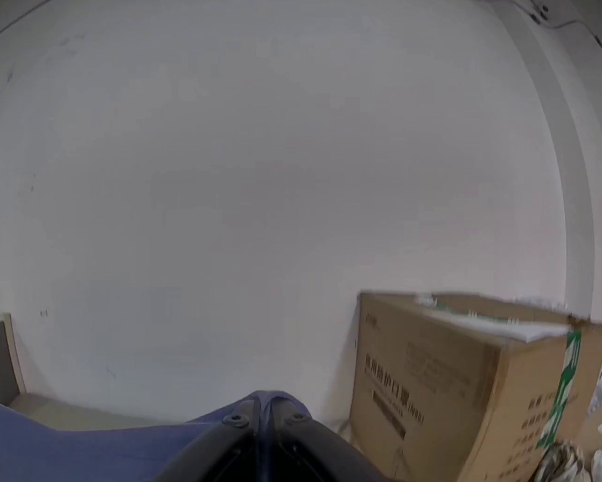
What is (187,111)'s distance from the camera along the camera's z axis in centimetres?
84.9

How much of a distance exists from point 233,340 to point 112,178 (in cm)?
73.8

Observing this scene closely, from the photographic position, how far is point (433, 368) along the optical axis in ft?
1.41

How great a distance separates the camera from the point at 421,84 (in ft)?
3.23

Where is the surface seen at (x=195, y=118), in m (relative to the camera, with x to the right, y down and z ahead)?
(-0.361, -0.454, 0.851)

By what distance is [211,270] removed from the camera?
0.82m

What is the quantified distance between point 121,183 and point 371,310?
957 mm

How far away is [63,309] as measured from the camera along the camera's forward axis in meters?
0.72

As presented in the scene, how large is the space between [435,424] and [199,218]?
2.791 feet

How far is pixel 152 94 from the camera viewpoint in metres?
0.84

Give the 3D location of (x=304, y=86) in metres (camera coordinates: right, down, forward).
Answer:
(0.025, -0.588, 0.912)

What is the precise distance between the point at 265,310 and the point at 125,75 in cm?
113.4

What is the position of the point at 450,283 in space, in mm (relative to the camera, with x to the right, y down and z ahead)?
(590, 143, 931)

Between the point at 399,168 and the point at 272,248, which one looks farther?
the point at 399,168

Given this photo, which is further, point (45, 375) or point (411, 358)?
point (45, 375)

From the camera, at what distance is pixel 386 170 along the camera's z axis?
3.030ft

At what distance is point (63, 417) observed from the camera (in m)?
0.55

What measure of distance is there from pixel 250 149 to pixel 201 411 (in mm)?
947

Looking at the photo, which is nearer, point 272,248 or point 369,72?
point 272,248

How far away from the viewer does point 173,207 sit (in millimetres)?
816

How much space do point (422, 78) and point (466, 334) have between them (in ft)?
3.68
